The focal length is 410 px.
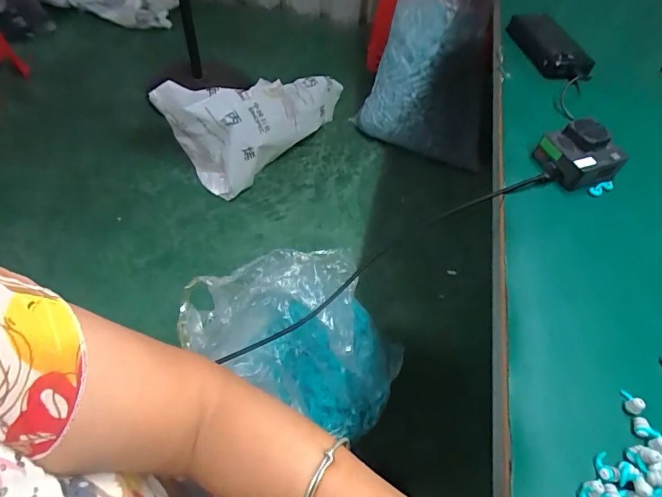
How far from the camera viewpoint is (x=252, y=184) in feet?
4.556

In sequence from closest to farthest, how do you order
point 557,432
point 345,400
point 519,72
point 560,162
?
point 557,432 → point 560,162 → point 519,72 → point 345,400

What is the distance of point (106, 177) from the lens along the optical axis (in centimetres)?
141.4

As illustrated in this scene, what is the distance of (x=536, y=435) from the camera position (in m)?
0.342

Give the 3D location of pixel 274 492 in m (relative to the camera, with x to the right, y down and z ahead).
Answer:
(-0.036, 0.157, 0.266)

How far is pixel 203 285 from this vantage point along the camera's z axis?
756 millimetres

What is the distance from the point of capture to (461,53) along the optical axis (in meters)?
1.218

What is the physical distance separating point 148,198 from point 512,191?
1.200m

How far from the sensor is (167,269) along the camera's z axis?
1247mm

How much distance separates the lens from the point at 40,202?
1.421 metres

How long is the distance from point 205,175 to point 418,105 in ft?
2.471

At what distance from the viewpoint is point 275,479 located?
266 mm

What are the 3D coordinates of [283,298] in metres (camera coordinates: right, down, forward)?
(-0.082, 0.087, 0.711)

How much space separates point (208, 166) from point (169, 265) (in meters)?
0.364

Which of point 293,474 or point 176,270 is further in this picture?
point 176,270

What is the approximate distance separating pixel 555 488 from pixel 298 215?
44.91 inches

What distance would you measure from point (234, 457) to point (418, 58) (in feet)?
4.588

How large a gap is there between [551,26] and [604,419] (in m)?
0.545

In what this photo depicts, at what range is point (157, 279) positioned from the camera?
1263mm

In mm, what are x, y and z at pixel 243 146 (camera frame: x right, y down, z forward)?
(-274, -320, 1296)

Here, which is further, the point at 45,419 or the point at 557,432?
the point at 557,432

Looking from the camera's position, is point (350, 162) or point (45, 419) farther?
point (350, 162)

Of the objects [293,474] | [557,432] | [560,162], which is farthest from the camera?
[560,162]
